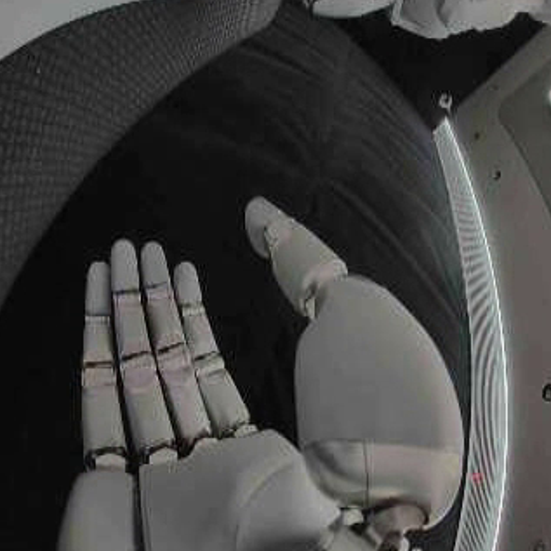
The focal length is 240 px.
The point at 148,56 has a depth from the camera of 0.203m.
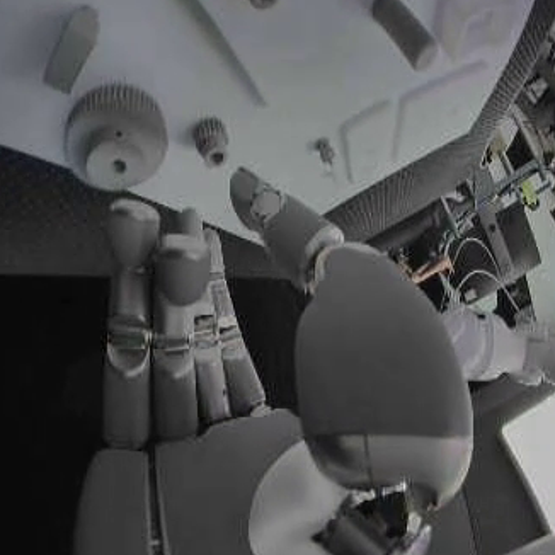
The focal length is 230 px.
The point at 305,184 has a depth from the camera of 0.261m.
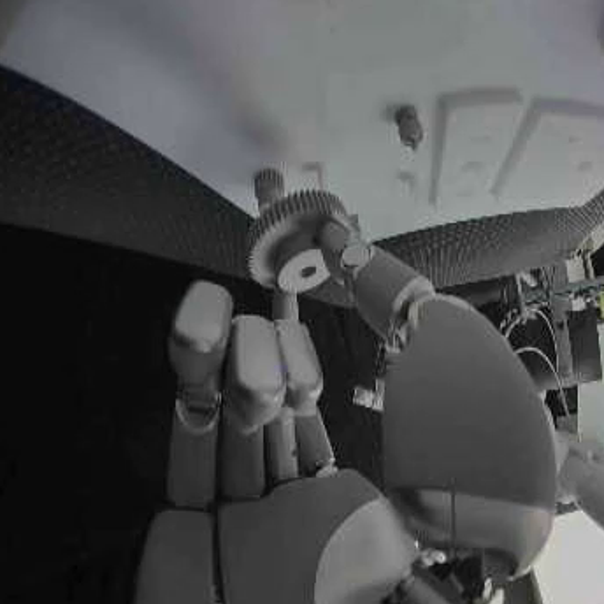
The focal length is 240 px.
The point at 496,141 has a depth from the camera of 0.116m.
